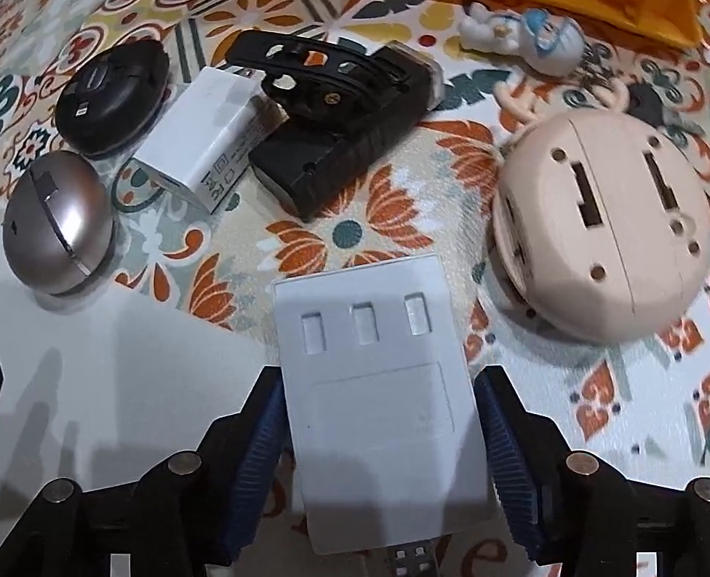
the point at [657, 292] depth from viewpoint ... 4in
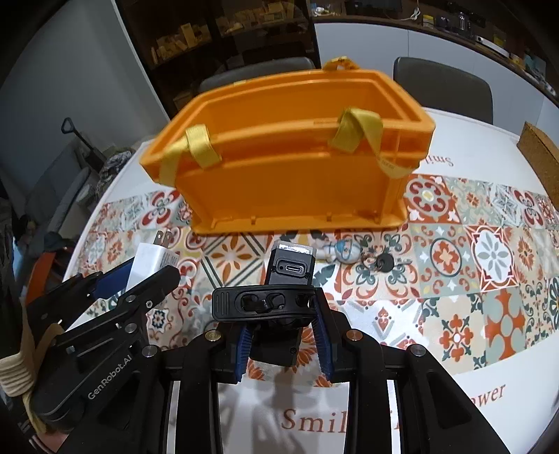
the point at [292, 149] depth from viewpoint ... 7in
